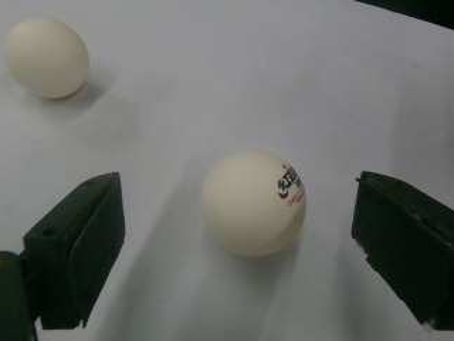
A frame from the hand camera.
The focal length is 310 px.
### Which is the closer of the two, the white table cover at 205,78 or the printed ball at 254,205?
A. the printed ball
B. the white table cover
A

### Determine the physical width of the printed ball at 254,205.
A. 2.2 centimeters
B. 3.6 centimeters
B

